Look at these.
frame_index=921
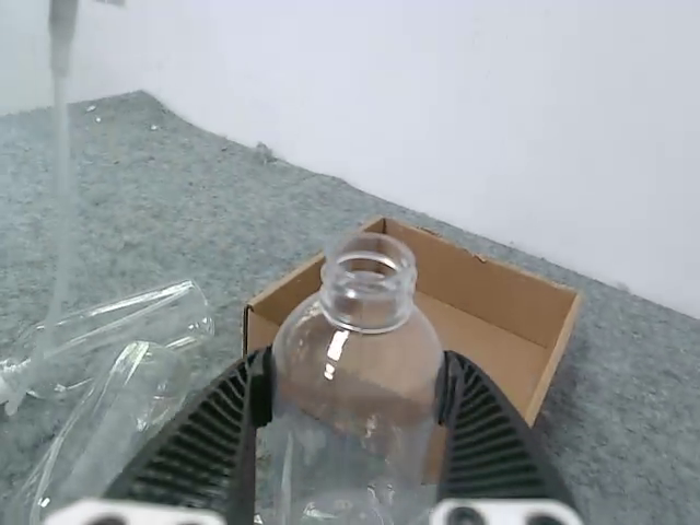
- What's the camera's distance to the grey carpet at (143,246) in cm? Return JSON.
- {"estimate_cm": 40.1}
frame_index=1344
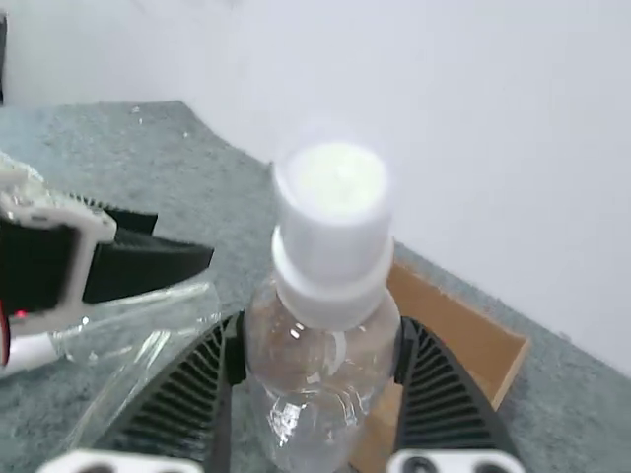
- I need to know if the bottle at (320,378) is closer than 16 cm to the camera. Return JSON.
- {"estimate": true}
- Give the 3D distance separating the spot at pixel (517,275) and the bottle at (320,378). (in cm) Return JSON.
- {"estimate_cm": 42.8}
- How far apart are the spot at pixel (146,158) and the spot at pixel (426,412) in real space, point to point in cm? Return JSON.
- {"estimate_cm": 56.2}
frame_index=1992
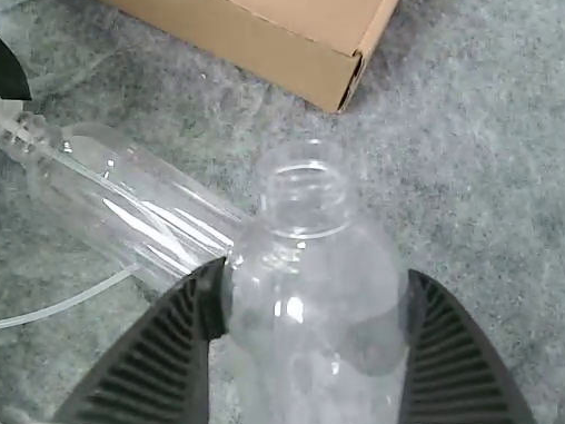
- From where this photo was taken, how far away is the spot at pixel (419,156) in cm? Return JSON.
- {"estimate_cm": 23.4}
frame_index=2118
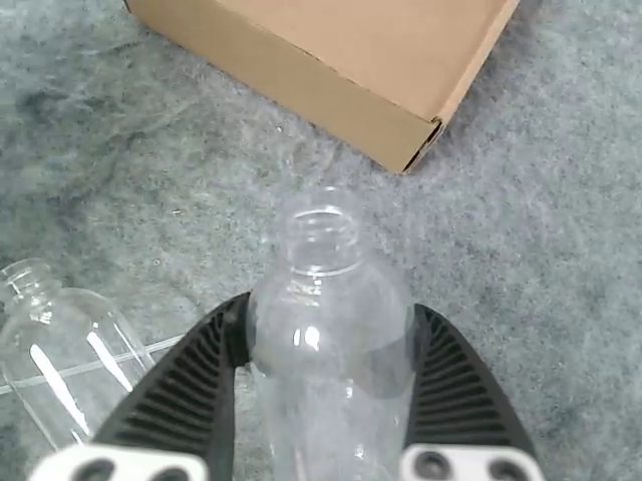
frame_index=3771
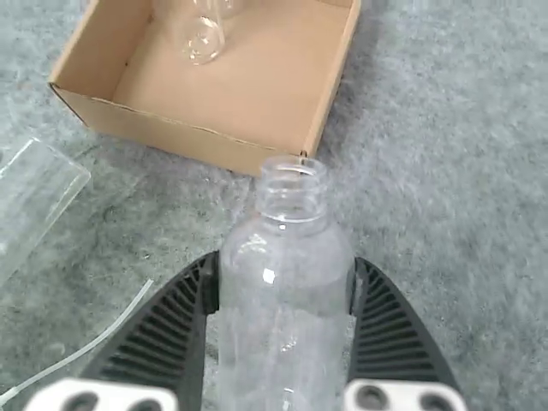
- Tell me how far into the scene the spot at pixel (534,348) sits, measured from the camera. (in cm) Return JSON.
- {"estimate_cm": 22.5}
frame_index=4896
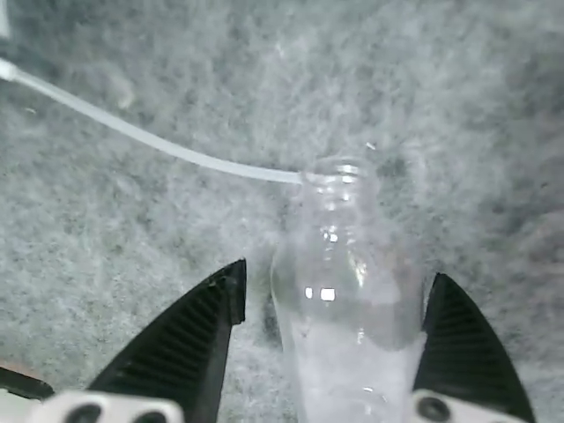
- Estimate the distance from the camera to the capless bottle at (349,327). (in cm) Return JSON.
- {"estimate_cm": 12.9}
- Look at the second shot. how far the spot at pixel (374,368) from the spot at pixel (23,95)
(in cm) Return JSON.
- {"estimate_cm": 128.7}
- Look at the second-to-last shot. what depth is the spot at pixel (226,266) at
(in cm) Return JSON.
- {"estimate_cm": 12.4}
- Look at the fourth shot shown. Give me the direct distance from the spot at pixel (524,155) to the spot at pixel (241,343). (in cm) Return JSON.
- {"estimate_cm": 18.7}
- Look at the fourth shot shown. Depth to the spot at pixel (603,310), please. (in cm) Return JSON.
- {"estimate_cm": 22.5}
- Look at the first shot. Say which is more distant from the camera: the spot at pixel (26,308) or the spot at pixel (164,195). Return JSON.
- {"estimate": "spot at pixel (164,195)"}
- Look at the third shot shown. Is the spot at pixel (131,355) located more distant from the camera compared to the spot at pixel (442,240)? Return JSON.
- {"estimate": false}
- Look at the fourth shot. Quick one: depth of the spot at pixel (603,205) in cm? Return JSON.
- {"estimate_cm": 24.0}
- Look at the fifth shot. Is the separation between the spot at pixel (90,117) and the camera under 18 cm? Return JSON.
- {"estimate": false}
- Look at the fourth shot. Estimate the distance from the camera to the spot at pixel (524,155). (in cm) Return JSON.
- {"estimate_cm": 23.9}
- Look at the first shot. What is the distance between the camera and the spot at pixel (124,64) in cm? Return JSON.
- {"estimate_cm": 69.8}
